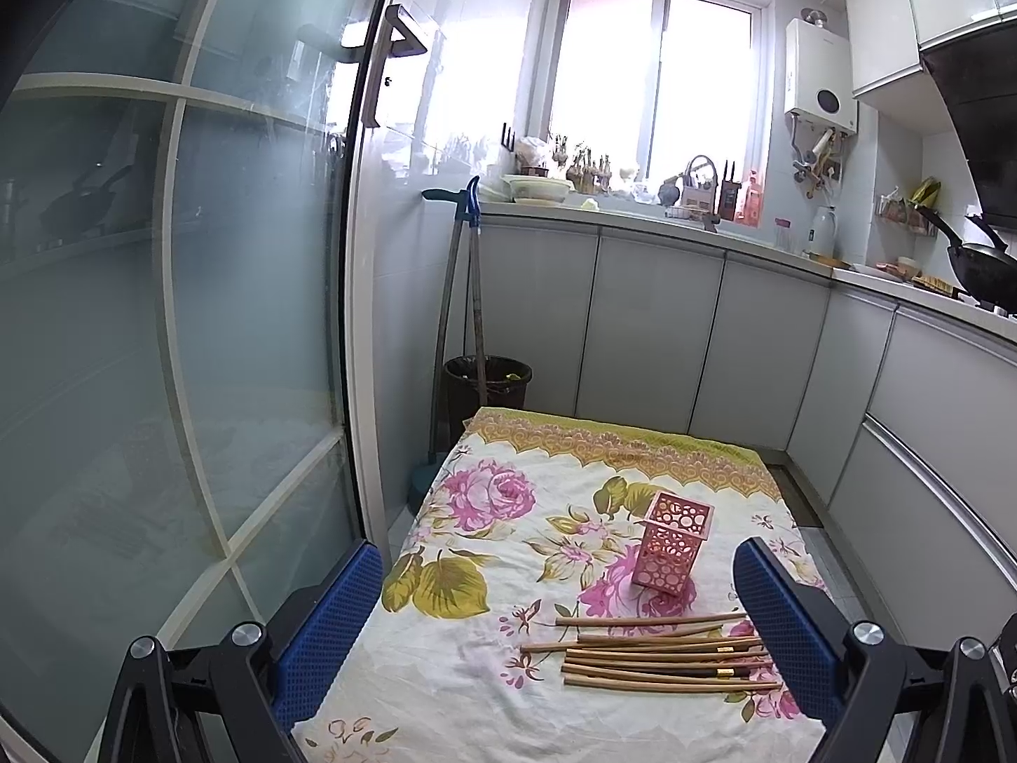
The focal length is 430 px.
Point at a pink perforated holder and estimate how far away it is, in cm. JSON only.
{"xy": [659, 561], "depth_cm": 48.9}
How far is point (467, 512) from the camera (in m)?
0.600
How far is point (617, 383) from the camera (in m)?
1.419
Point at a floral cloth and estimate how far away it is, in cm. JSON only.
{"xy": [527, 533], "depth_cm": 58.1}
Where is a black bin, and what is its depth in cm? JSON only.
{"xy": [508, 378], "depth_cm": 116.2}
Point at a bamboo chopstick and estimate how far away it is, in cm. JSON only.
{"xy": [566, 669], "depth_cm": 38.3}
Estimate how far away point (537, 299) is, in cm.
132.4
